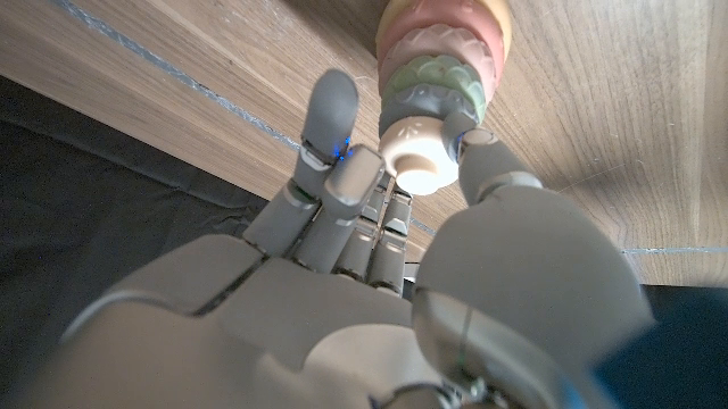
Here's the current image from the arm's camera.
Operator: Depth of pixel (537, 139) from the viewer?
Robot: about 0.250 metres
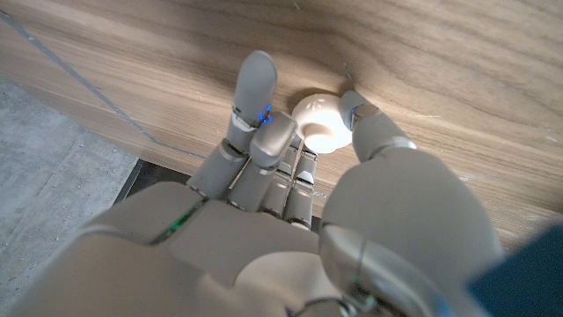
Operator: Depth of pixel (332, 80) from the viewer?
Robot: about 0.126 metres
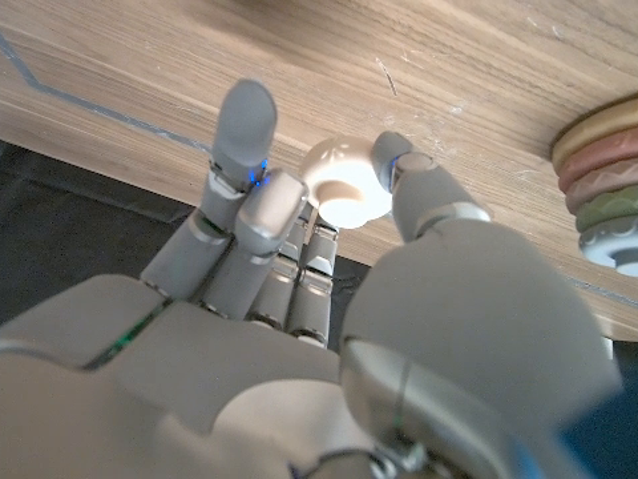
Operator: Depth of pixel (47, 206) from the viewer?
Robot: about 0.525 metres
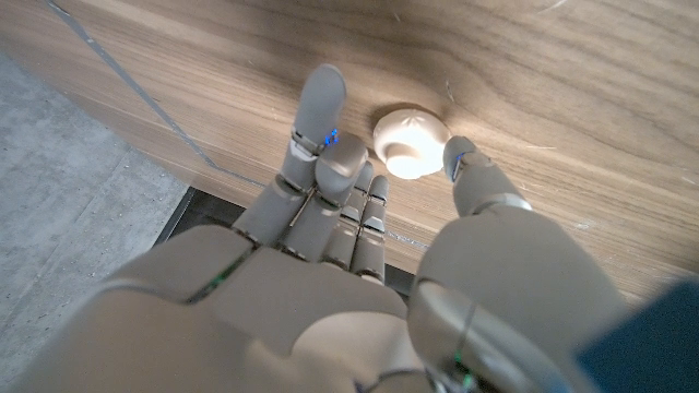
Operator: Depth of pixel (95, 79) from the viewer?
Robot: about 0.272 metres
